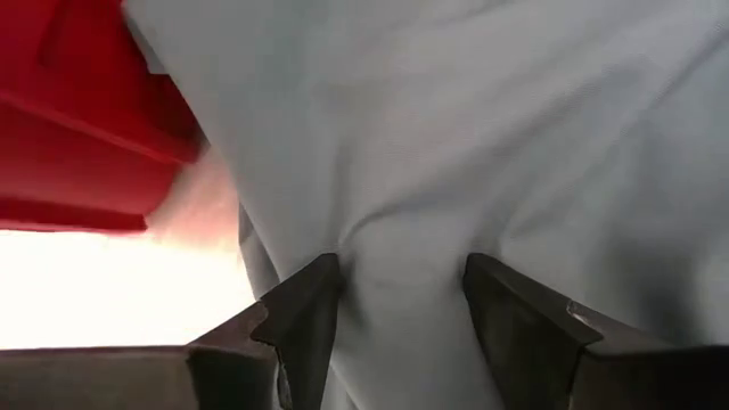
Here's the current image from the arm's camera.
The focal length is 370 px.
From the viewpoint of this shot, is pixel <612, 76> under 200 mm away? yes
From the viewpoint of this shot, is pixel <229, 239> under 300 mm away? yes
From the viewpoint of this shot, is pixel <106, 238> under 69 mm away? no
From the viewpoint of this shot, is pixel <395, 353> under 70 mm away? no
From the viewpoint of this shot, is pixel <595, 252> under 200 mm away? yes
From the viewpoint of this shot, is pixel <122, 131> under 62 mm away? no
